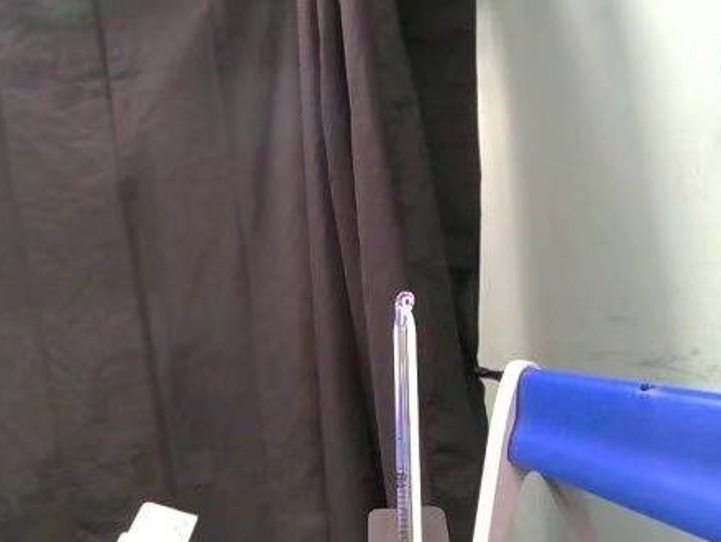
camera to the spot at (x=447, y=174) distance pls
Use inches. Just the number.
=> 45.6
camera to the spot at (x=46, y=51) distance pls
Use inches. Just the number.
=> 45.1
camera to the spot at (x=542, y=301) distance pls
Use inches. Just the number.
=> 45.8
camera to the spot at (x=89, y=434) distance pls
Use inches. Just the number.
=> 43.9
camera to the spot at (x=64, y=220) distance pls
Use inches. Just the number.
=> 44.5
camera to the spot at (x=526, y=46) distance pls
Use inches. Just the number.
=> 44.7
